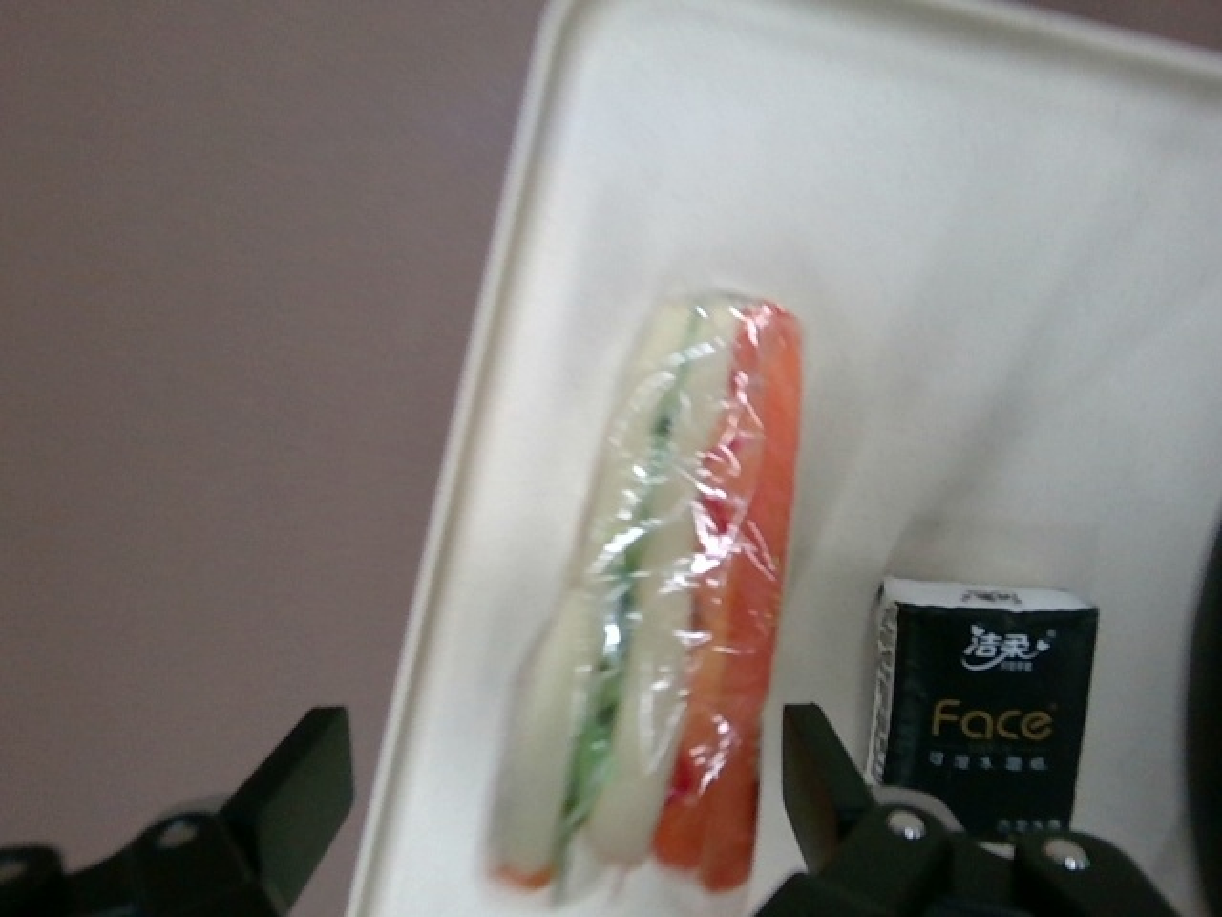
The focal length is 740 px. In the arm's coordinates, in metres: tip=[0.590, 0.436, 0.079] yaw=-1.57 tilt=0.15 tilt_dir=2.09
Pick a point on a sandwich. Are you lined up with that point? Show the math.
Sandwich: pixel (667, 614)
Where the gripper would land: (601, 635)
Gap right in the picture: about 0.018 m
Gap up in the picture: about 0.007 m
Picture right, in the arm's axes = (cos(yaw), sin(yaw)) = (cos(-1.57), sin(-1.57)) = (0.001, -1.000)
Picture up, in the arm's axes = (-sin(yaw), cos(yaw)) = (1.000, 0.001)
Move = gap right * picture right + gap up * picture up = 0.018 * (0.001, -1.000) + 0.007 * (1.000, 0.001) = (0.007, -0.018) m
Goal = tip + move = (0.590, 0.436) + (0.007, -0.018) = (0.597, 0.418) m
Length of the move = sqrt(0.007^2 + (-0.018)^2) = 0.019 m
Lined up (within 0.02 m)? 0.019 < 0.02, so yes
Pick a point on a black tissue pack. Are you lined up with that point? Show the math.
Black tissue pack: pixel (984, 709)
Where the gripper would land: (601, 635)
Gap right in the picture: about 0.102 m
Gap up in the picture: about -0.024 m
Picture right, in the arm's axes = (cos(yaw), sin(yaw)) = (cos(-1.57), sin(-1.57)) = (0.001, -1.000)
Picture up, in the arm's axes = (-sin(yaw), cos(yaw)) = (1.000, 0.001)
Move = gap right * picture right + gap up * picture up = 0.102 * (0.001, -1.000) + (-0.024) * (1.000, 0.001) = (-0.024, -0.102) m
Goal = tip + move = (0.590, 0.436) + (-0.024, -0.102) = (0.566, 0.334) m
Length of the move = sqrt((-0.024)^2 + (-0.102)^2) = 0.105 m
Lined up (within 0.02 m)? 0.105 >= 0.02, so no
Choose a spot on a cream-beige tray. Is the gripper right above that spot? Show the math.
Cream-beige tray: pixel (993, 247)
Where the gripper would land: (601, 635)
Gap right in the picture: about 0.104 m
Gap up in the picture: about 0.098 m
Picture right, in the arm's axes = (cos(yaw), sin(yaw)) = (cos(-1.57), sin(-1.57)) = (0.001, -1.000)
Picture up, in the arm's axes = (-sin(yaw), cos(yaw)) = (1.000, 0.001)
Move = gap right * picture right + gap up * picture up = 0.104 * (0.001, -1.000) + 0.098 * (1.000, 0.001) = (0.098, -0.104) m
Goal = tip + move = (0.590, 0.436) + (0.098, -0.104) = (0.688, 0.332) m
Length of the move = sqrt(0.098^2 + (-0.104)^2) = 0.143 m
Lined up (within 0.02 m)? 0.143 >= 0.02, so no
